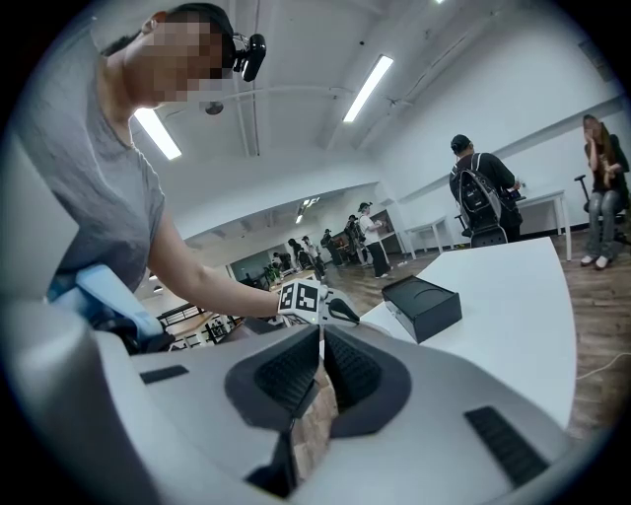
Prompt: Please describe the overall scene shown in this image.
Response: A wide-angle view from a gripper shows a bright indoor room with white walls, ceiling lights and a wood-look floor. A person in a grey shirt and a cap leans in from the left, reaching toward a white table. Several other people stand in the background, and one person is at the far right.

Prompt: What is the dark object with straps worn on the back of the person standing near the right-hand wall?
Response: It is a backpack.

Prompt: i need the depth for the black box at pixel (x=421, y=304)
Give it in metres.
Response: About 0.33 m from the camera.

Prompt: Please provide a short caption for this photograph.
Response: Wrist-camera view of a busy workroom

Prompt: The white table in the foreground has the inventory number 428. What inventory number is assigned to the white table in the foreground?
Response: 428

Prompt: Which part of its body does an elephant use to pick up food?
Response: An elephant uses its trunk to pick up food.

